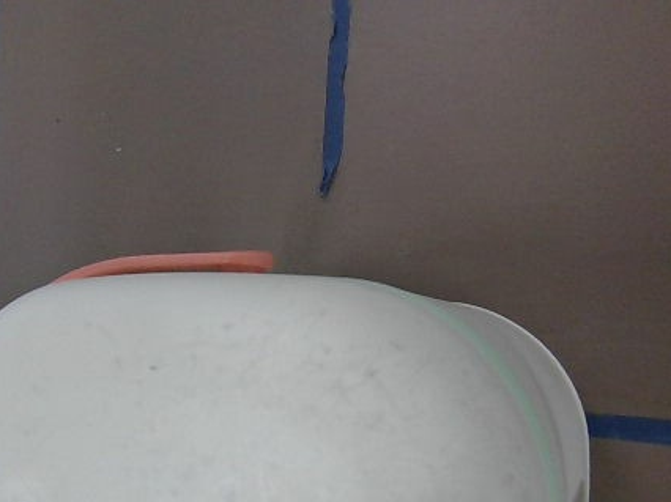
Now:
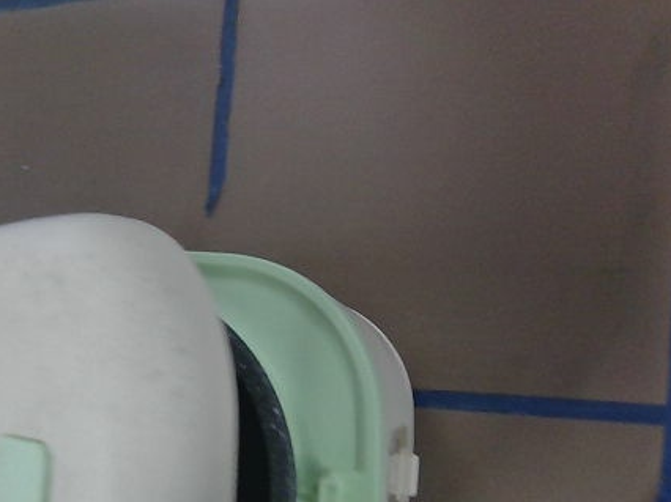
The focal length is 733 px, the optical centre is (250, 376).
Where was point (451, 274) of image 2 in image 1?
[642, 266]
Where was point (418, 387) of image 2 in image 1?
[593, 412]
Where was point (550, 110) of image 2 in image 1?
out of view
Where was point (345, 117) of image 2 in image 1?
[496, 63]
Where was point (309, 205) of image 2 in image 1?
[449, 180]
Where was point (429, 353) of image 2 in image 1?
[609, 369]
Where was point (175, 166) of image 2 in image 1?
[284, 139]
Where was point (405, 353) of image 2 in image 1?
[577, 368]
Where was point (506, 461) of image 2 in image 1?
out of view
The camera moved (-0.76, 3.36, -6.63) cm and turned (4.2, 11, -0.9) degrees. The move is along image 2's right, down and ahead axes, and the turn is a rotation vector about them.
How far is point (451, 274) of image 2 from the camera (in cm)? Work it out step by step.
Same point in image 1: (642, 266)
Lens distortion: small
With the camera's turn undone = (642, 266) rotated by (-4.2, -11, 0.9) degrees = (475, 332)
Parallax in y = 332 - 274 = 58 px
Pixels from centre = 332 - 376 = -44 px
Depth = (focal length * move down - pixels from centre * move ahead) / parallax = (733 * 3.36 - (-44) * (-6.63)) / 58 = (2462.88 - 291.72) / 58 = 2171.16 / 58 = 37.4 cm
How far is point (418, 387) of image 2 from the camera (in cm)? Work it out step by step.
Same point in image 1: (593, 412)
Lens distortion: small
With the camera's turn undone = (593, 412) rotated by (-4.2, -11, 0.9) degrees = (434, 466)
Parallax in y = 466 - 387 = 79 px
Pixels from centre = 466 - 376 = 90 px
Depth = (focal length * move down - pixels from centre * move ahead) / parallax = (733 * 3.36 - 90 * (-6.63)) / 79 = (2462.88 - (-596.7)) / 79 = 3059.58 / 79 = 38.7 cm
